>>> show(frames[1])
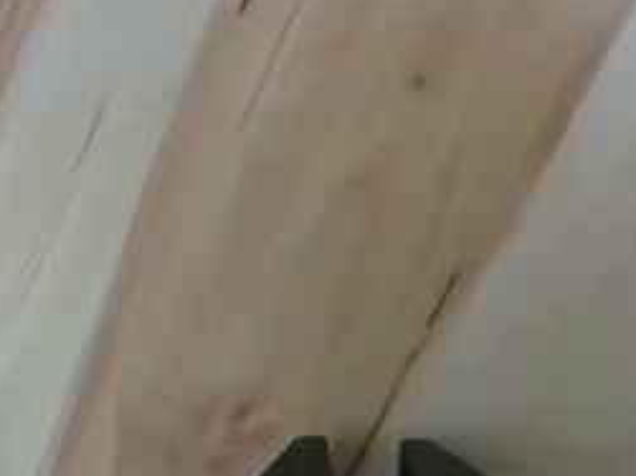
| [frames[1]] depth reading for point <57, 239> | 108 mm |
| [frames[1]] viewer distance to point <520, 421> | 103 mm |
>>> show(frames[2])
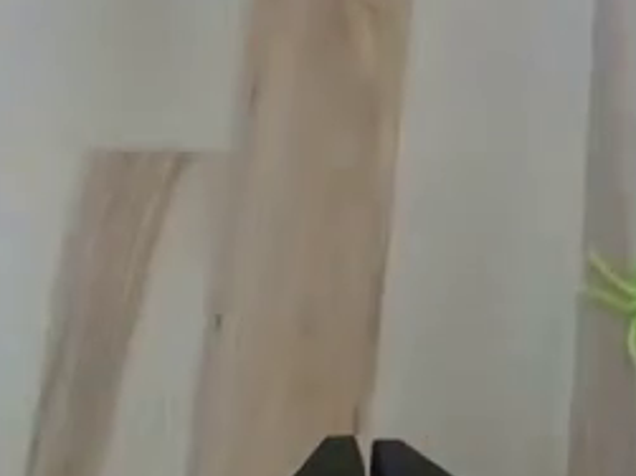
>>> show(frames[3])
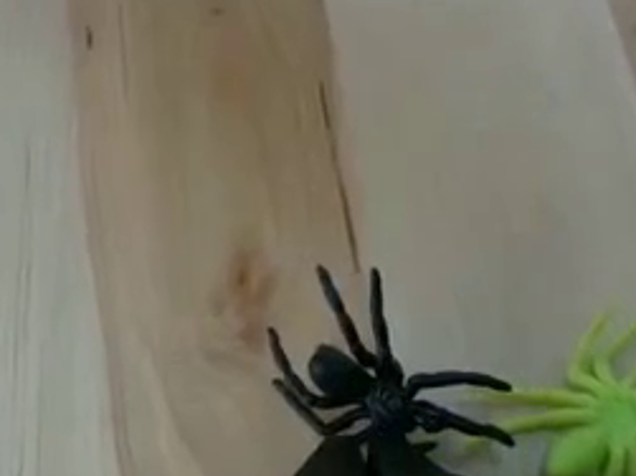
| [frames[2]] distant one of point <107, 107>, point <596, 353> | point <107, 107> |
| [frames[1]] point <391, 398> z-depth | 105 mm |
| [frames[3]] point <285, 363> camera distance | 115 mm |
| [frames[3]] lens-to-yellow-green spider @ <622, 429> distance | 106 mm |
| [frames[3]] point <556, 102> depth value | 128 mm |
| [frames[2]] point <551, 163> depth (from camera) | 193 mm |
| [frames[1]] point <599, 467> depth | 103 mm |
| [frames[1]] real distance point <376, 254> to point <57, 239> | 42 mm |
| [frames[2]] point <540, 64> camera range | 200 mm |
